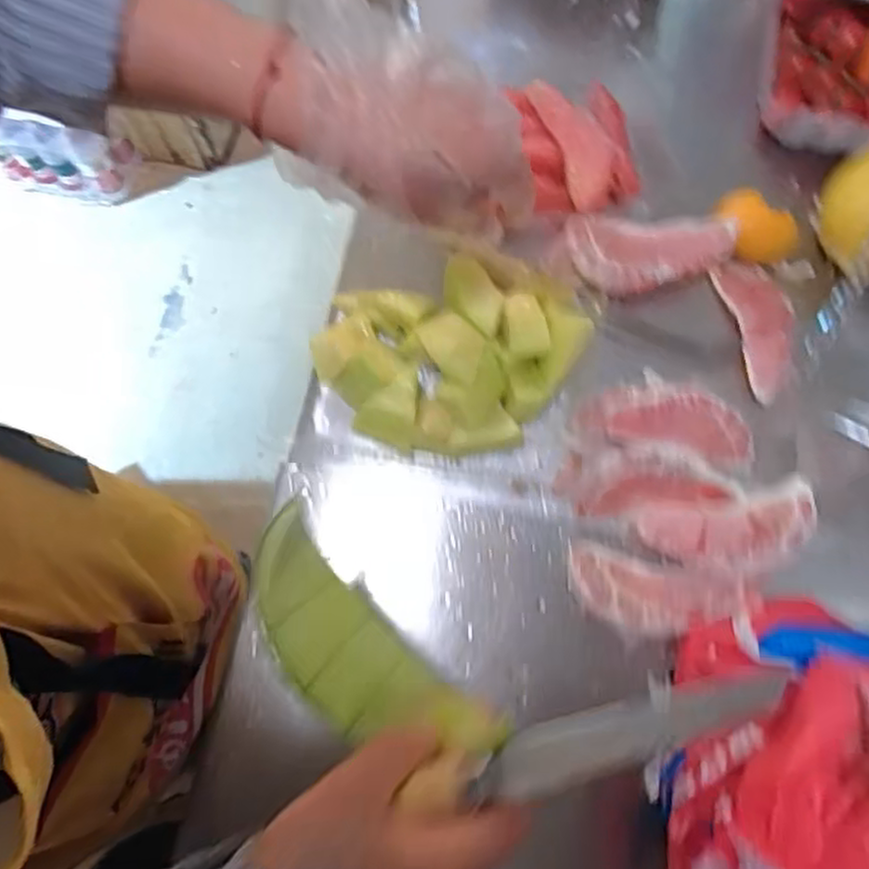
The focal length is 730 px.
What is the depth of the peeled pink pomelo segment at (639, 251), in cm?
49.9
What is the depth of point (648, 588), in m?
0.442
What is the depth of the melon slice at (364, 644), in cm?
31.6
